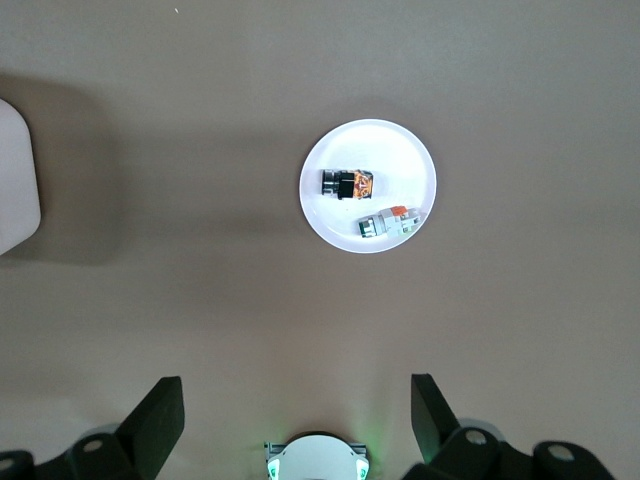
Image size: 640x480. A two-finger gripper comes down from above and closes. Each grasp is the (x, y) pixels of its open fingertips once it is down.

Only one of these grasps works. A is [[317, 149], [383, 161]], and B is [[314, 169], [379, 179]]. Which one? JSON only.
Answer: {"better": "B", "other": "misses"}

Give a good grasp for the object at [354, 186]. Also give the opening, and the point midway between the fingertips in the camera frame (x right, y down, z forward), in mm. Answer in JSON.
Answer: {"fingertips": [[345, 202], [347, 162]], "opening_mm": 55, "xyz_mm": [33, -80, 529]}

